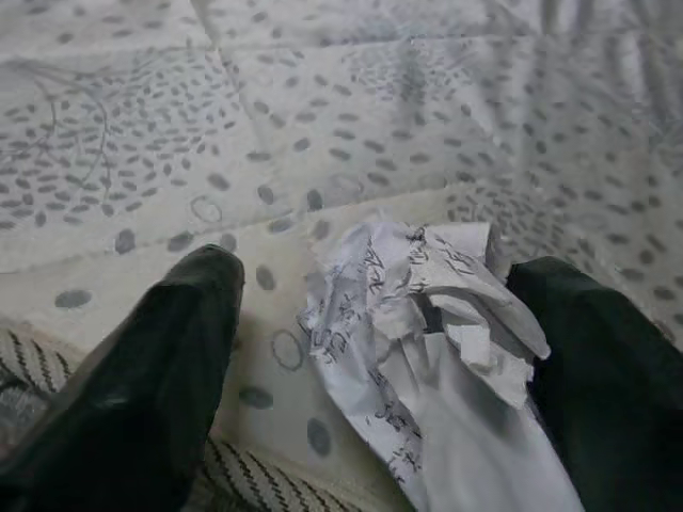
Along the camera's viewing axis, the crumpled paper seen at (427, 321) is 7.8cm out.
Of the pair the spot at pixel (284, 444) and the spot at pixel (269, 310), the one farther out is the spot at pixel (269, 310).
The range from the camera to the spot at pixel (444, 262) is 8.7cm.
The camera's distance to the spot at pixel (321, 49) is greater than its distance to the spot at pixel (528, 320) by 12.8cm.
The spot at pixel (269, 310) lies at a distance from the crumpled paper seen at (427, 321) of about 5.4cm.
